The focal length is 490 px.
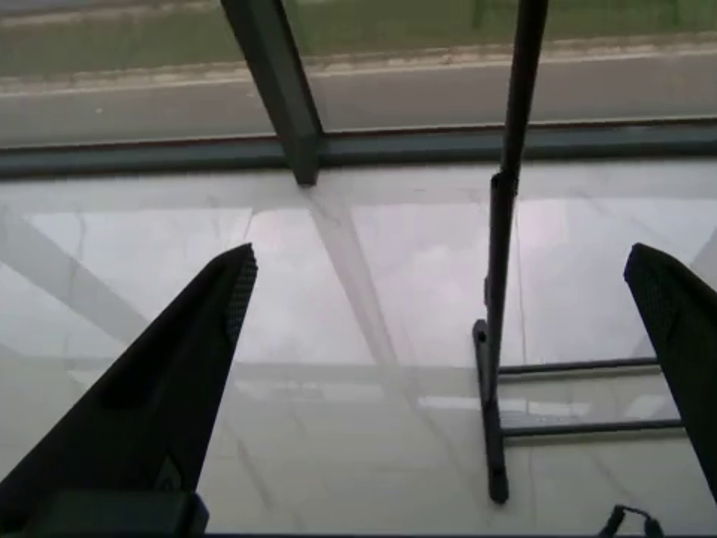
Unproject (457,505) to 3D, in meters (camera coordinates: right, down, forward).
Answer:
(0.169, 0.403, 0.813)

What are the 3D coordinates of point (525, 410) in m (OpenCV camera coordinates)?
(0.305, 0.259, 0.868)

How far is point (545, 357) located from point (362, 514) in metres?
0.43

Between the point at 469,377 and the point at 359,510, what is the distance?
11.87 inches

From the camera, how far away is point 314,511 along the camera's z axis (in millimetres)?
819

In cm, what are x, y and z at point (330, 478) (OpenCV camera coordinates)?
(-4.6, 35.8, 83.4)

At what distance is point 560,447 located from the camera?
0.82m

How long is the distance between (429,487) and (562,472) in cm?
23.2

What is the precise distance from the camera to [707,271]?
92.3 cm

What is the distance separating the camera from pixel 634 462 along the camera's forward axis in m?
0.80

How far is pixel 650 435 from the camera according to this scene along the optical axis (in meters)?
0.81

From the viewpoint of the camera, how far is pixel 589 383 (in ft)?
2.81

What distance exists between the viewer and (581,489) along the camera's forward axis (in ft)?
2.62

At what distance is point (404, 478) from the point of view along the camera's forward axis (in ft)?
2.76

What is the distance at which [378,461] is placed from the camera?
2.784 feet
